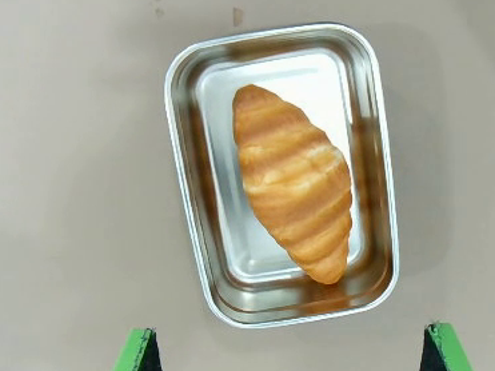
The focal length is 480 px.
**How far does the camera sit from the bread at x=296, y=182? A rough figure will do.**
0.30 metres

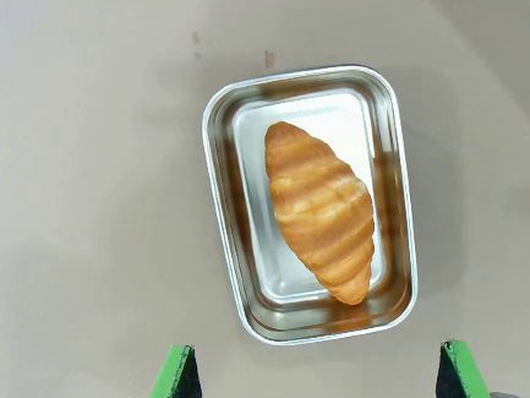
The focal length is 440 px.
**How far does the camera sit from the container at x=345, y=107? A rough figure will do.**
0.32 metres

